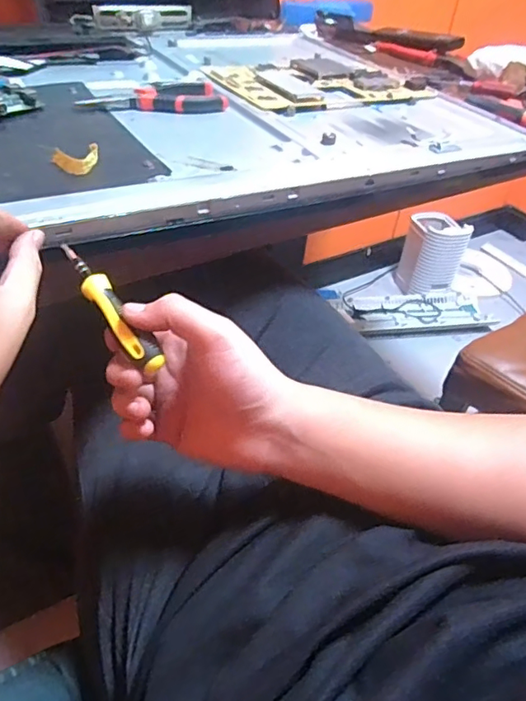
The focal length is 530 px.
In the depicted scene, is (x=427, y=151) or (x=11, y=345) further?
(x=427, y=151)

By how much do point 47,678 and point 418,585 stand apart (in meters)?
0.343

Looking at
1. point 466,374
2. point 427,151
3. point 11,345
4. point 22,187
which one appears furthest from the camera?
point 466,374

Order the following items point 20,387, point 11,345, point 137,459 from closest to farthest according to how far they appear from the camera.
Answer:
1. point 11,345
2. point 137,459
3. point 20,387

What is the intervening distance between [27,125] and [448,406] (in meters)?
0.689

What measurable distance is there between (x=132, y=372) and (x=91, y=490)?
0.193m

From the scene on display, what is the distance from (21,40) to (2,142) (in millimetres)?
261

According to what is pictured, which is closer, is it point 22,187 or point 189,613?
point 189,613

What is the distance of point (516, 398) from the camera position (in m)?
0.748

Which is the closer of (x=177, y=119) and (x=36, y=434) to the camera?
(x=177, y=119)

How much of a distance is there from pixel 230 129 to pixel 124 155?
0.428 feet

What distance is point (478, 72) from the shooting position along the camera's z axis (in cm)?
82.3

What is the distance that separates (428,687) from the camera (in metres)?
0.205

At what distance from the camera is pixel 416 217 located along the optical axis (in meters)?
1.541

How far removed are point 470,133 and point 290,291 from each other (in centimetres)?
29.0

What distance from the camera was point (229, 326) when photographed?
31.7 cm

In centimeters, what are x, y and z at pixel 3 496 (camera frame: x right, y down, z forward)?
(-33.5, 18.8, 68.2)

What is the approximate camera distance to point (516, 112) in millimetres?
687

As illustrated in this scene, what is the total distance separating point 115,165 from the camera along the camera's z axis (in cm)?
45.2

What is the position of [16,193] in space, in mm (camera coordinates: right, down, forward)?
(-187, -119, 402)

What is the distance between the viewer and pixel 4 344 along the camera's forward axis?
296mm

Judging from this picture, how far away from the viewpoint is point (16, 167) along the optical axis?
1.412 ft

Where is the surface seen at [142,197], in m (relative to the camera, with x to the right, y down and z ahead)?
(-0.091, -0.116, 0.399)
